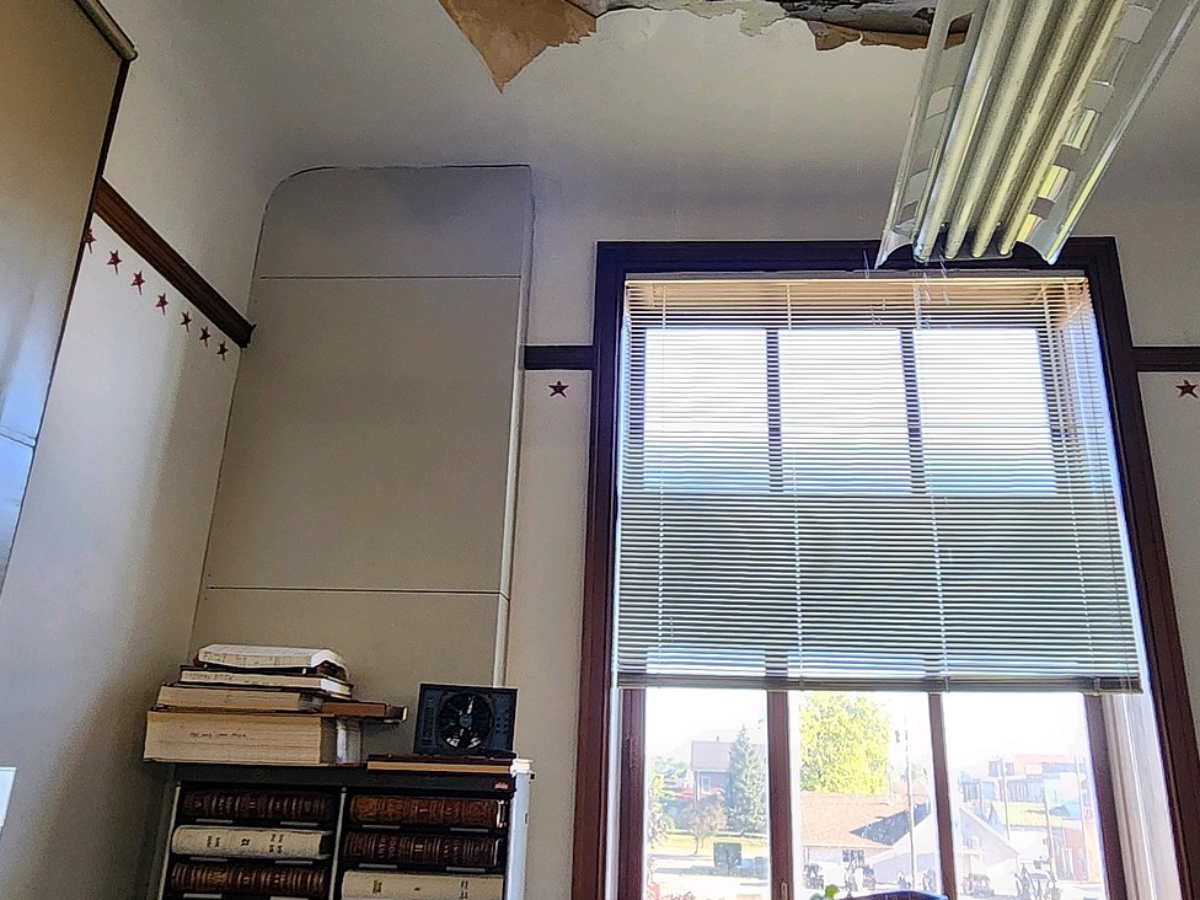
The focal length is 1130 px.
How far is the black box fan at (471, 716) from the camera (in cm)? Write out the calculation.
Edges: (415, 720), (515, 720)
Actual size: about 29.2 cm
Size in the image = 515 - 415 = 100 px
Depth = focal length * actual size / size in the image = 1130 * 29.2 / 100 = 330.0 cm
